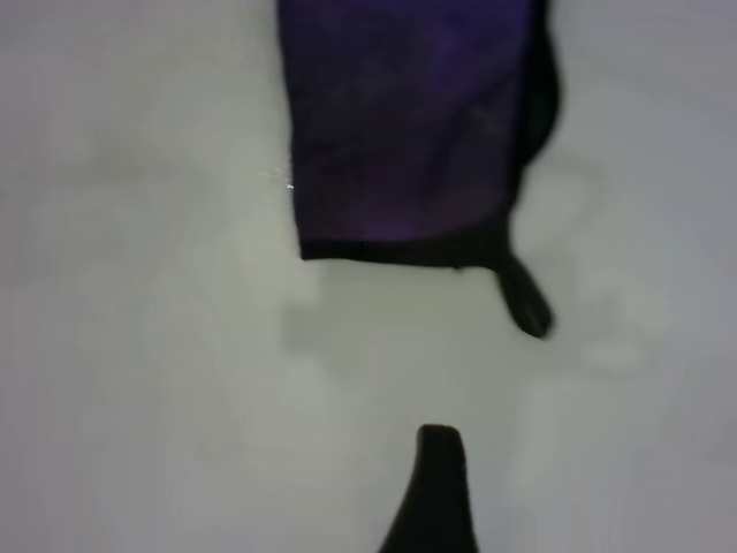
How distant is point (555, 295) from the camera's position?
1.139 ft

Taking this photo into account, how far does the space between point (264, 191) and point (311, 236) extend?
0.103 feet

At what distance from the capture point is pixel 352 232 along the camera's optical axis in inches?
12.79

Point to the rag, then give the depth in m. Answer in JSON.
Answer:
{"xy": [409, 116], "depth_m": 0.321}

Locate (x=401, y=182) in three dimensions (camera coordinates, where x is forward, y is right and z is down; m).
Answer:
(0.324, 0.018, -0.046)

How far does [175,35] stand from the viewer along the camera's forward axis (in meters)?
0.320

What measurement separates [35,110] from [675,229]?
308 mm

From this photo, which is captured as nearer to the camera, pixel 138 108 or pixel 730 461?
pixel 138 108

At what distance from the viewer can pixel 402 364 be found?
34.4 centimetres

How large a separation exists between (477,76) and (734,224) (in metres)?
0.151

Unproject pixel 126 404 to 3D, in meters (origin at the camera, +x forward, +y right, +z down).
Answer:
(0.335, -0.112, 0.058)

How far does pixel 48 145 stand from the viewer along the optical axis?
320 millimetres

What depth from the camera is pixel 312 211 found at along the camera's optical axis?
1.063ft

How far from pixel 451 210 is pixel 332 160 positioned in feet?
0.199

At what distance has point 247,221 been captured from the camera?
331mm

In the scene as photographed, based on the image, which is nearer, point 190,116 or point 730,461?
point 190,116

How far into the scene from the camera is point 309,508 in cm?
34.8

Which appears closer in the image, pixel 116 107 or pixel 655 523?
pixel 116 107
